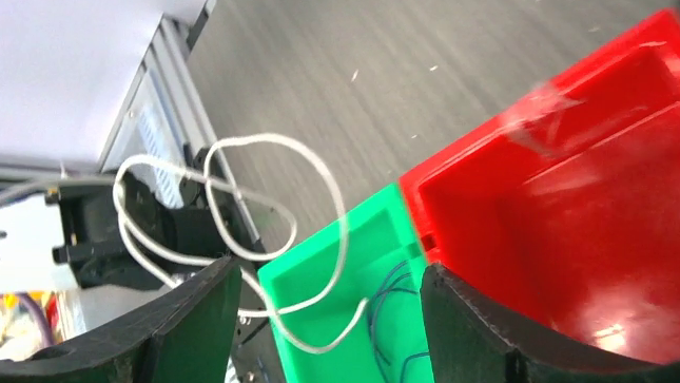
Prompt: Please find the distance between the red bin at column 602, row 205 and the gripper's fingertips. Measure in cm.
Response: 15.6

